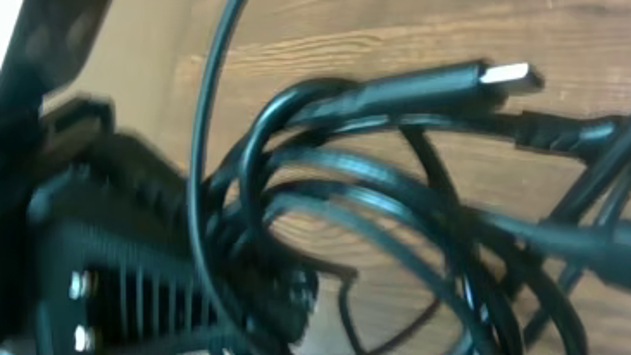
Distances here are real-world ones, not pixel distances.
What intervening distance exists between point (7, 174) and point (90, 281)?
0.036 m

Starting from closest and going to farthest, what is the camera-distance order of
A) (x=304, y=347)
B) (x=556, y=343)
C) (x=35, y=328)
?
(x=35, y=328) < (x=556, y=343) < (x=304, y=347)

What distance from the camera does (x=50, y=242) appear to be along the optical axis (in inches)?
5.51

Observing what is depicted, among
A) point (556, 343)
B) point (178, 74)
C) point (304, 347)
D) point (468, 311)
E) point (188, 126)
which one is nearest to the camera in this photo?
point (468, 311)

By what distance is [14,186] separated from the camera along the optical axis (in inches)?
5.45

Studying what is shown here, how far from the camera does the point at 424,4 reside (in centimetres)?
47.4

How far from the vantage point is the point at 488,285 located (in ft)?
0.393

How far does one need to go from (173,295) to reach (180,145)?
0.706 meters

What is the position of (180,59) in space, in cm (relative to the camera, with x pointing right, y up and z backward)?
(-22.3, 19.3, -91.9)

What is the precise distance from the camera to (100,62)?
0.875 meters

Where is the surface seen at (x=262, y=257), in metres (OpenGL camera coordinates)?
(-0.015, -0.023, -0.157)

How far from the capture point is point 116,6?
882mm

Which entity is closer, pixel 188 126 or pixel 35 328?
pixel 35 328

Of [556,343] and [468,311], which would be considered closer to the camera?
[468,311]

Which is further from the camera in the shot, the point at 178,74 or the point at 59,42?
the point at 178,74

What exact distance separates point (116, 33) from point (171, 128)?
0.176 m

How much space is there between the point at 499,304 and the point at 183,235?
0.273ft

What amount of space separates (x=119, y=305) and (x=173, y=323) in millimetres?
16

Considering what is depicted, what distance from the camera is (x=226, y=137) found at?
71.7 cm

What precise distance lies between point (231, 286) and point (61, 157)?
0.201 feet

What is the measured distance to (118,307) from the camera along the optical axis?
15.7 cm

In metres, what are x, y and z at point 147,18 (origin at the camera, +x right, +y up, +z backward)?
(-0.275, 0.259, -0.911)

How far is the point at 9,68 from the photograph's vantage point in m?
0.120
